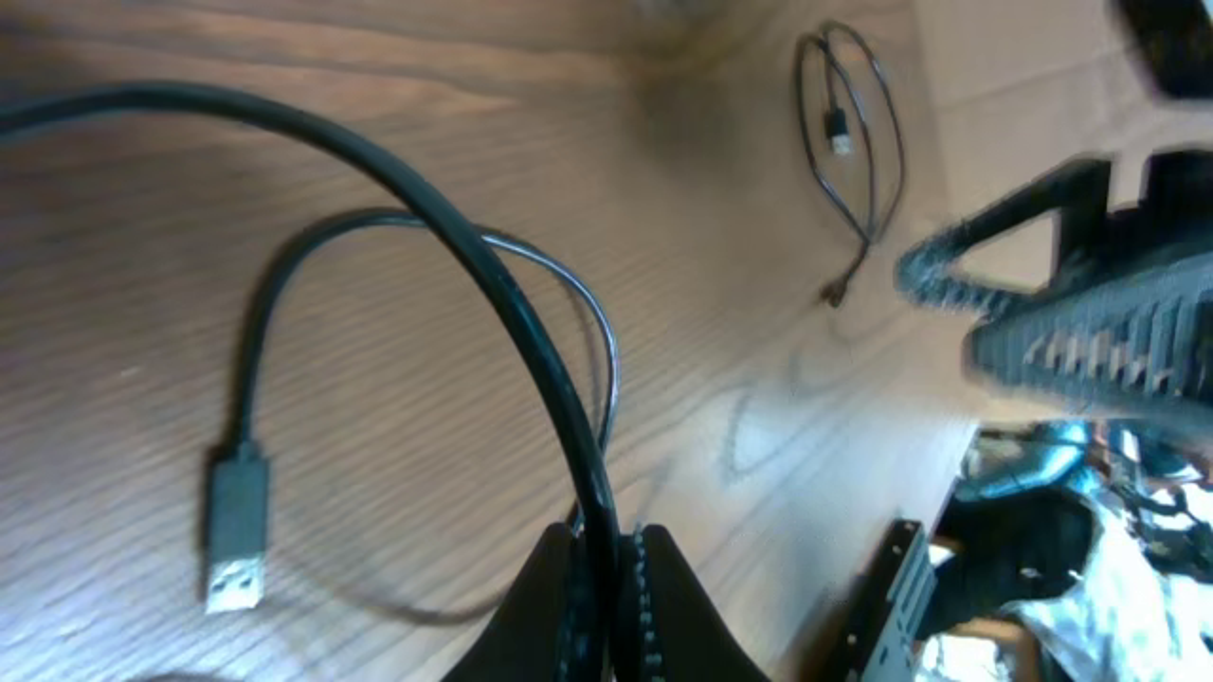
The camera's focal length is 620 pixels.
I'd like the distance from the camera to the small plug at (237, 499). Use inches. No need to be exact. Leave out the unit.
7

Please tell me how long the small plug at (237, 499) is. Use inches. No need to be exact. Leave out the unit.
2

